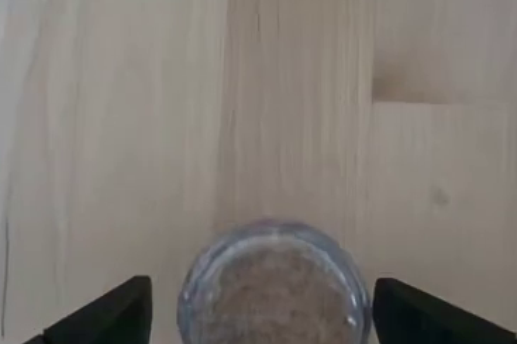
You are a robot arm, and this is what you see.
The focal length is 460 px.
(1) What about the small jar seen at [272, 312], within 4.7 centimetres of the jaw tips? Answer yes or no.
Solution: yes
